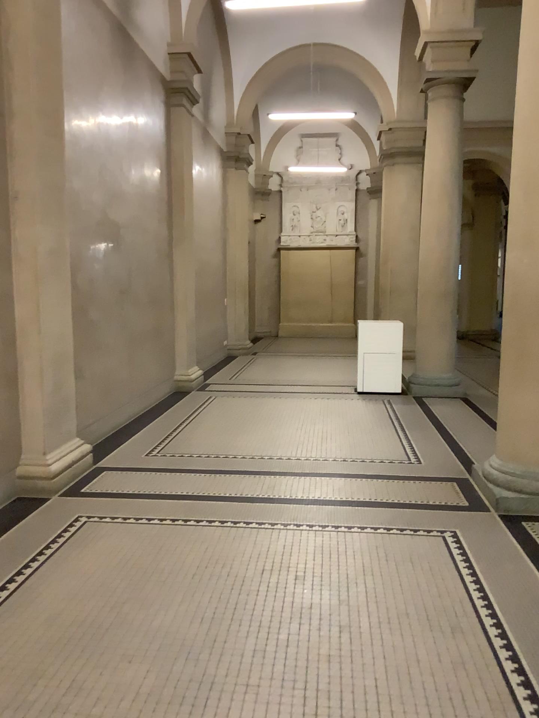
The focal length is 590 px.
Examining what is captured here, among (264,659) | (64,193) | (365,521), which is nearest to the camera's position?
(264,659)

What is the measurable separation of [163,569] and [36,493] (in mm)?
1576

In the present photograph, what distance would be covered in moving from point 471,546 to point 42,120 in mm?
4018

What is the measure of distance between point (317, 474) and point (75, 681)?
266cm

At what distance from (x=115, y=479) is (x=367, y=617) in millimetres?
2484

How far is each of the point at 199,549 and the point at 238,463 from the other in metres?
1.54

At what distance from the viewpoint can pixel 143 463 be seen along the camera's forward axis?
16.1 ft

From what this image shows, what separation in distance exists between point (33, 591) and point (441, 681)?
1.93m

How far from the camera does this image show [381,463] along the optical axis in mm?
4859

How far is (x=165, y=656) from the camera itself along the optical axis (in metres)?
2.41

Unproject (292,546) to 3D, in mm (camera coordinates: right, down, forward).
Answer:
(123, 1094, 3420)

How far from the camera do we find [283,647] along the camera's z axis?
247 centimetres

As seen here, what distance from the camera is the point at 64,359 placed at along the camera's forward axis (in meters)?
4.63

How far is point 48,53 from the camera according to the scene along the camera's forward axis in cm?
427

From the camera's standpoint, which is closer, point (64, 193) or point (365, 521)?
point (365, 521)

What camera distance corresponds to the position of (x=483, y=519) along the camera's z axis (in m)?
3.79

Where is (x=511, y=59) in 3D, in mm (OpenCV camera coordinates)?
(1641, -2037, 4062)

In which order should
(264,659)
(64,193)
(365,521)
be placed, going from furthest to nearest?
(64,193) → (365,521) → (264,659)

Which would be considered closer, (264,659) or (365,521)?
(264,659)

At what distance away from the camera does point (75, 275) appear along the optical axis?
15.7 feet

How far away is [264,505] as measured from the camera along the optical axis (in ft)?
13.3

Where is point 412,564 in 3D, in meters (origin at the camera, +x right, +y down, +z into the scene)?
(0.76, 1.11, 3.20)
